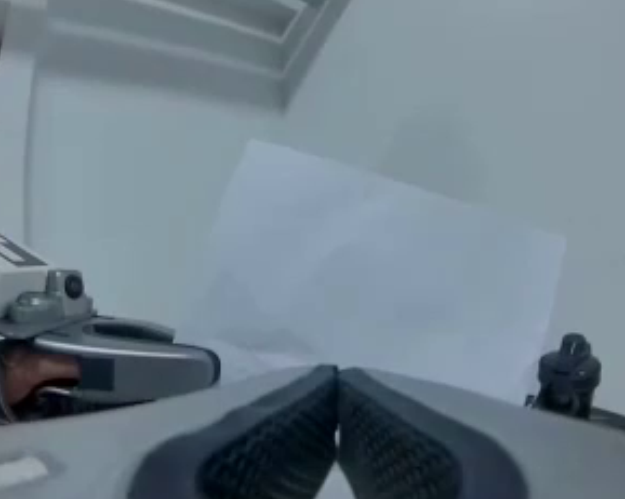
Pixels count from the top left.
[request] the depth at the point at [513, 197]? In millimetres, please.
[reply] Approximately 732 mm.
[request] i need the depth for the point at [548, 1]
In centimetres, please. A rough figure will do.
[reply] Its depth is about 56 cm.
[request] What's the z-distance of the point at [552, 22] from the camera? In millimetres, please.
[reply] About 569 mm.
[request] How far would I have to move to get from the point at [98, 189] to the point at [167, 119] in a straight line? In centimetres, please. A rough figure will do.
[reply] About 33 cm apart.
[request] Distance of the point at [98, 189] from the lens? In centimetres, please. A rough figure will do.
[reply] Around 90 cm.
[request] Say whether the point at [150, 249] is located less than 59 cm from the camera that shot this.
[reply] no
